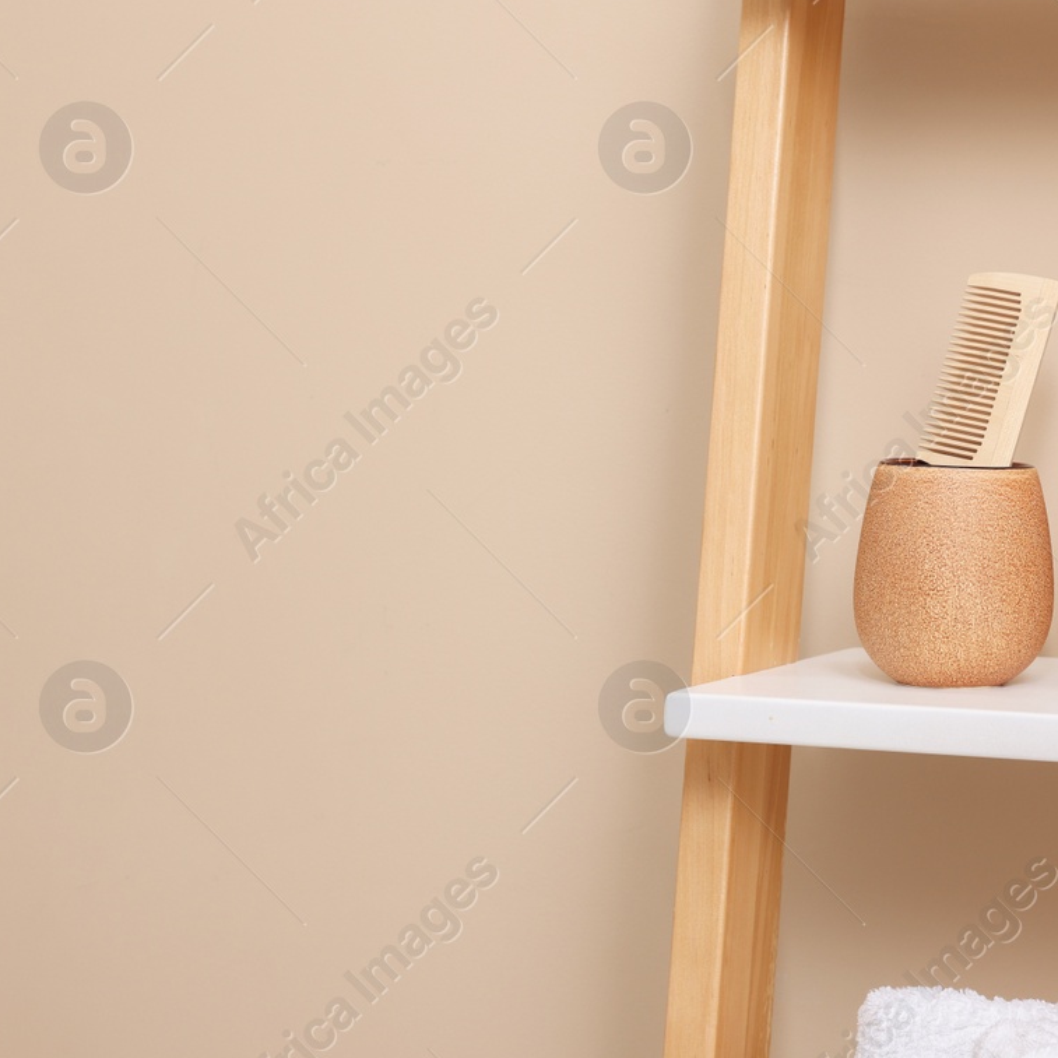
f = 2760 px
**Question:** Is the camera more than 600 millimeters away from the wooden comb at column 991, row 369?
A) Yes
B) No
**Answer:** A

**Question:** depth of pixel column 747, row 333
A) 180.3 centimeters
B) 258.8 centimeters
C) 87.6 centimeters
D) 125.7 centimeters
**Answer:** D

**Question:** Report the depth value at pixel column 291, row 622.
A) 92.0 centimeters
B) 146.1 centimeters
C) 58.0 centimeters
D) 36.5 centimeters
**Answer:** B

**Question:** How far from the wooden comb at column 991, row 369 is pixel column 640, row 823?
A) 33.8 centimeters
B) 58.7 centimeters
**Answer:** A

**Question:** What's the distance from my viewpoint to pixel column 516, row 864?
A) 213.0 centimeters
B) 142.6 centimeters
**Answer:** B

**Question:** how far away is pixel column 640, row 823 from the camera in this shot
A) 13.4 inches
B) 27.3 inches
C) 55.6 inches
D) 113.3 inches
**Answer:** C

